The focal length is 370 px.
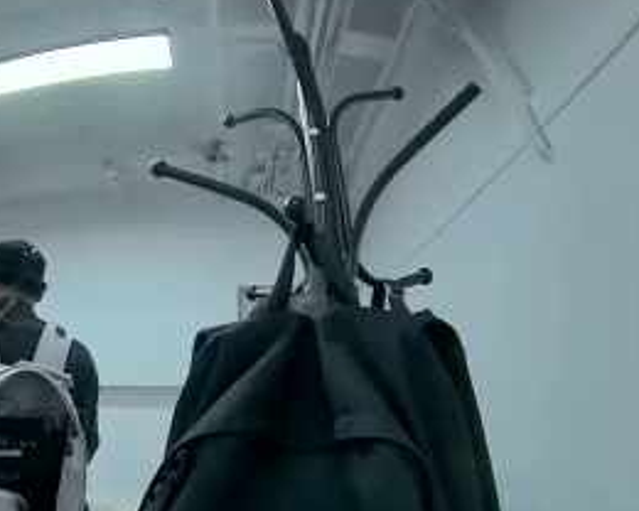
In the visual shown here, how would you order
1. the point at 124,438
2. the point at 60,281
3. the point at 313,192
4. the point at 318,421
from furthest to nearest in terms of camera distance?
the point at 60,281, the point at 124,438, the point at 313,192, the point at 318,421

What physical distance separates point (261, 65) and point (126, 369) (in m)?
2.210

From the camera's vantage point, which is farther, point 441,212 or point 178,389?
point 178,389

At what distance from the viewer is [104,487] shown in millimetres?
1918

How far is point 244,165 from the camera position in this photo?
9.618ft

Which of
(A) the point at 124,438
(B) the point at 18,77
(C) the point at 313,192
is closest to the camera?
(C) the point at 313,192

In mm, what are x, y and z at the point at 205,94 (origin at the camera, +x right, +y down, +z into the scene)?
(-671, -1085, 2453)

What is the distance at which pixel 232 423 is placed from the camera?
0.212 meters

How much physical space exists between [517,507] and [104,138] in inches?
125.48

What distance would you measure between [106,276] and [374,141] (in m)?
2.106

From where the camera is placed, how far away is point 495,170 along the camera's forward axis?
1618 millimetres

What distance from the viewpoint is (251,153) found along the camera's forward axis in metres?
2.841

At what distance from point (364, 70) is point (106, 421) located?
2860mm

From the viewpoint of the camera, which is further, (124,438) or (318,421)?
(124,438)

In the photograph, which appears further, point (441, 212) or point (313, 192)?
point (441, 212)

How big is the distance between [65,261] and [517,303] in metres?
2.872

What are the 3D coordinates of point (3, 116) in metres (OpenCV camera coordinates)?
(-2.042, -1.182, 2.095)

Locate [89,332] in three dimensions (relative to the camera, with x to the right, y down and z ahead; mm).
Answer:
(-1655, 487, 2345)

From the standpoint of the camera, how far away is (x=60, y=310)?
7.678 feet

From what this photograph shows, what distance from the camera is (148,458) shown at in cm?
210.7

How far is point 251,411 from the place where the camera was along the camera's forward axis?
8.76 inches

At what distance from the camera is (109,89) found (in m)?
2.238

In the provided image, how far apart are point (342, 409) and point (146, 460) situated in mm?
2549
